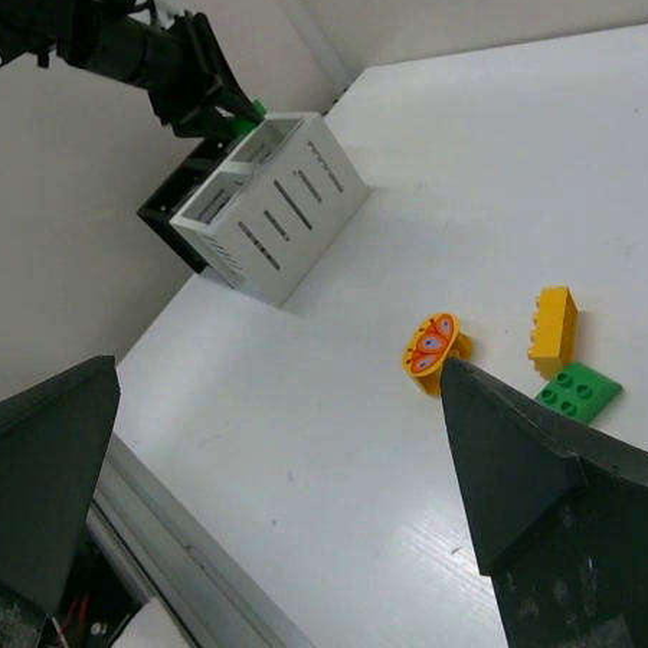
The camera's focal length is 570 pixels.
Prompt: To push the orange lego at pixel <438, 339> away from the green lego at pixel <579, 395>, which side of the orange lego at pixel <438, 339> does my hand go on, left or right, from the camera's view?
Response: Right

Prompt: Suppose the green lego at pixel <579, 395> was accidentally set down in the orange lego at pixel <438, 339>'s spot. To return it, should it go right or left in this view?
Response: Right

